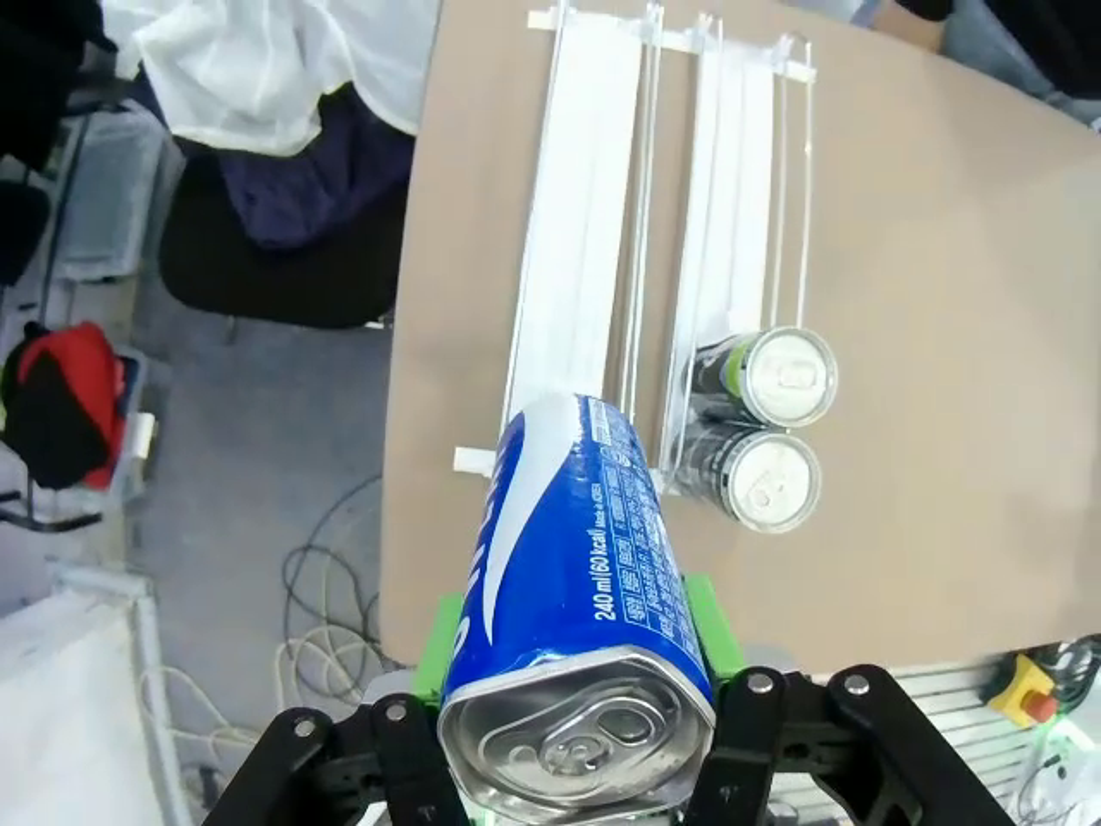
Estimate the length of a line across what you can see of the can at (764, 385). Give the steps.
True span ≈ 4.9 cm
Endpoints: (764, 331), (764, 422)
Apparent span = 422 - 331 = 91 px
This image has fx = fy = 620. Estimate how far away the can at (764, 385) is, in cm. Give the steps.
Distance from the camera = focal length · true span / apparent span = 620 · 4.9 / 91 = 33.4 cm
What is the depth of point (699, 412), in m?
0.442
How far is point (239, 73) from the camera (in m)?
0.715
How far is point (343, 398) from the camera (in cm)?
134.5
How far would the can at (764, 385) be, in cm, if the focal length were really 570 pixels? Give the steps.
Distance from the camera = focal length · true span / apparent span = 570 · 4.9 / 91 = 30.7 cm
